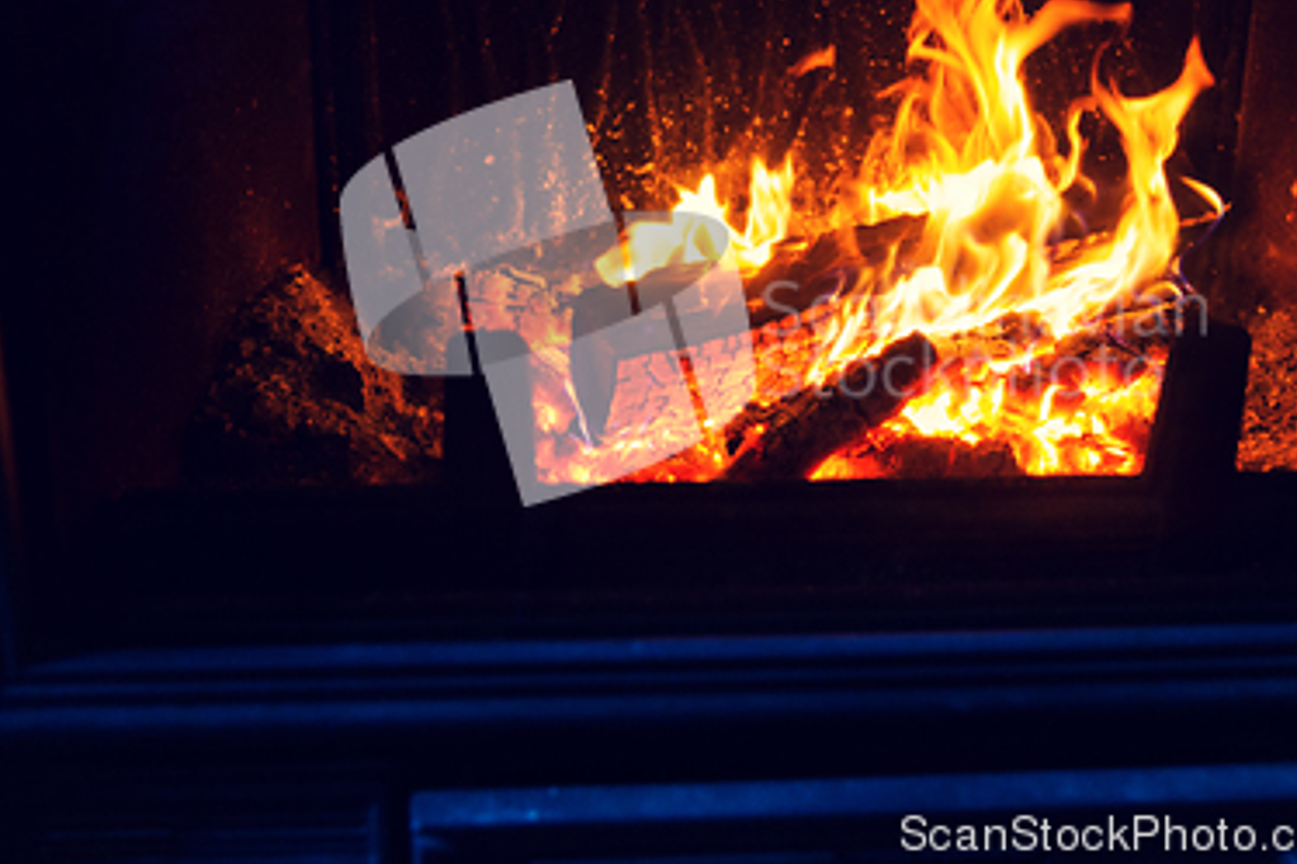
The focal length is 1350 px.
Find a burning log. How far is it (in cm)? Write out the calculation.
Pixel: (830, 414)
Opposite edges: (726, 473), (934, 355)
Size in the image = sqrt((934 - 726)^2 + (473 - 355)^2) = 239 px
Physical size ≈ 15.0 cm
Depth = focal length * physical size / size in the image = 1350 * 15.0 / 239 = 84.7 cm
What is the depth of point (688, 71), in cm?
108.5
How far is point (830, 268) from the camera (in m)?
0.993
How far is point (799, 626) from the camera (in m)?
0.674
